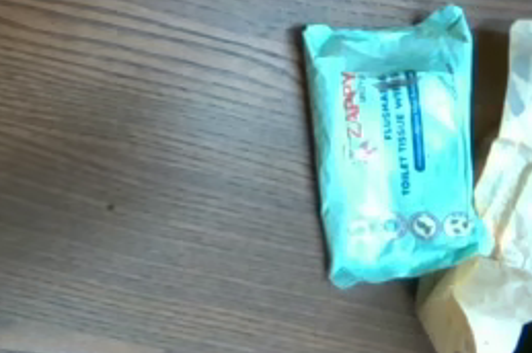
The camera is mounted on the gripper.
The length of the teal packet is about 11.8 cm.
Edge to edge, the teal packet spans 6.9 cm.
